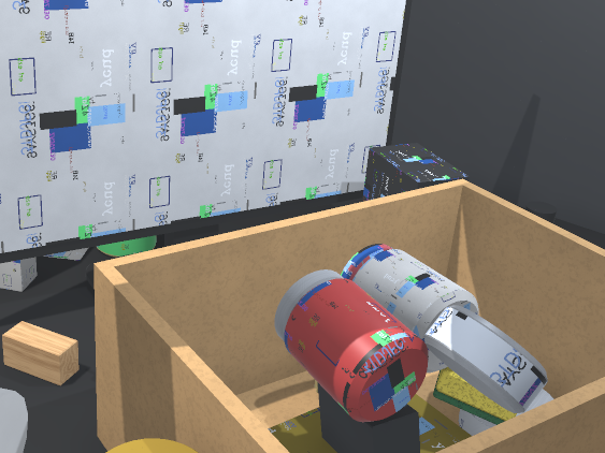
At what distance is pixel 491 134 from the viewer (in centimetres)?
123.7

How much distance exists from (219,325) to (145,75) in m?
0.258

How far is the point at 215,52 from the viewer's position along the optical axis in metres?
0.838

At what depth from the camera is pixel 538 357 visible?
817mm

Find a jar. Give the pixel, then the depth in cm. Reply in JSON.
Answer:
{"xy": [351, 345], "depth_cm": 59.5}

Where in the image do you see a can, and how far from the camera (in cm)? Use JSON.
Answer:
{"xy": [486, 359], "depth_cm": 56.9}

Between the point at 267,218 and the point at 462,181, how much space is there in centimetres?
34.7

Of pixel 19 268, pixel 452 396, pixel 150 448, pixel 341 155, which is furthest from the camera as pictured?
pixel 341 155

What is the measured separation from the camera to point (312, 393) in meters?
0.797

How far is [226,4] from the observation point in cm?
82.3

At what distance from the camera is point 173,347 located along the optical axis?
555 mm

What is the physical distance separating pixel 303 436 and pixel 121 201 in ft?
1.015

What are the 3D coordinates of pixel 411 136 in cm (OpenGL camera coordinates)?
(16.8, 13.9, -131.7)

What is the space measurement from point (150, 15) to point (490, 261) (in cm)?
40.6

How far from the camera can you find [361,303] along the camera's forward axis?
624 millimetres

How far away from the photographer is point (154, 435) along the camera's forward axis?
1.996ft

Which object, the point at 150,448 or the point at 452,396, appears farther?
the point at 452,396

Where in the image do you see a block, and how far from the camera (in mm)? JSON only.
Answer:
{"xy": [41, 352], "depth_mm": 765}

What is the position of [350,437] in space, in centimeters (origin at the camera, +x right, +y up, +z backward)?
(3.7, -16.3, -65.7)

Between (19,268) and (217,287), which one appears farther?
(19,268)
